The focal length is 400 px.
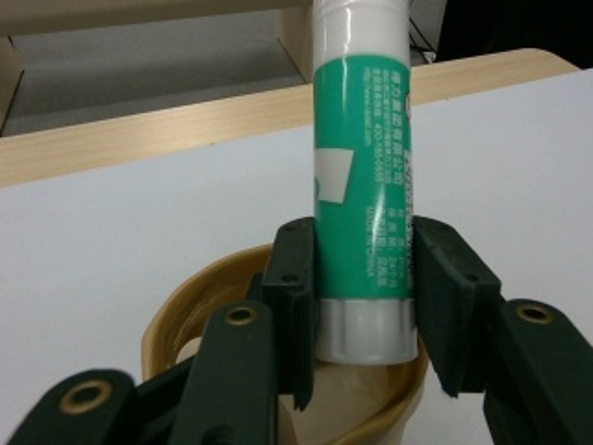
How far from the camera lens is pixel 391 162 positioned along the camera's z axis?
79mm

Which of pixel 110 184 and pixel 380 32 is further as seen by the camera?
pixel 110 184

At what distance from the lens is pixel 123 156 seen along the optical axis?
0.327 metres

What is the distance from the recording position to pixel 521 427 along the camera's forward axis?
0.056 meters

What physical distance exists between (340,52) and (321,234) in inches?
1.47

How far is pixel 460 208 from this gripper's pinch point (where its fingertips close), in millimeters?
160

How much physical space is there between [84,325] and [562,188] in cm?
29.4

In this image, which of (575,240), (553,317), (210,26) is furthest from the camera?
(210,26)

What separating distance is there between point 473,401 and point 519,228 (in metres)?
0.115

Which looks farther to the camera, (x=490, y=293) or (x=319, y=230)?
(x=319, y=230)

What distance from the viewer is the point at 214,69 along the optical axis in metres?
1.833

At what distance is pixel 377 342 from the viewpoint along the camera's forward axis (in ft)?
0.255

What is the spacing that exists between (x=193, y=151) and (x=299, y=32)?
1546 millimetres

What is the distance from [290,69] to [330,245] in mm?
1868

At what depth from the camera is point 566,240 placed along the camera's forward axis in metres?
0.225

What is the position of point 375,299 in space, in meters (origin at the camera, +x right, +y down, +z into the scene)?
(0.016, 0.015, 0.078)

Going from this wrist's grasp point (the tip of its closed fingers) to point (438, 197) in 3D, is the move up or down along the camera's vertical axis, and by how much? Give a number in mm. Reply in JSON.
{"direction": "up", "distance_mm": 24}

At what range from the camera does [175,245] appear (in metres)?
0.234

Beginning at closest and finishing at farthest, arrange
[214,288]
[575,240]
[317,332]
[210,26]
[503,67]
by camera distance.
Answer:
1. [317,332]
2. [214,288]
3. [575,240]
4. [503,67]
5. [210,26]

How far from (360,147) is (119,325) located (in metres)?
0.169

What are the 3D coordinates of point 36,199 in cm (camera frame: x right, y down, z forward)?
(-16.3, -1.5, 26.5)

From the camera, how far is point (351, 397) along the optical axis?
0.094m

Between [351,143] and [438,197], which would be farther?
[438,197]

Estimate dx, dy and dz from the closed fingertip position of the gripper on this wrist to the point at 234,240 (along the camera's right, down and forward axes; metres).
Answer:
(-0.054, 0.003, 0.123)

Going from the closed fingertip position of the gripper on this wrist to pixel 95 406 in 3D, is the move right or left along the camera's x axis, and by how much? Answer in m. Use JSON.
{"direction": "left", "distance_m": 0.046}

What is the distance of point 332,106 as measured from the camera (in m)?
0.082

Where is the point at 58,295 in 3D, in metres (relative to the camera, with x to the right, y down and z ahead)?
(-0.121, 0.037, 0.215)
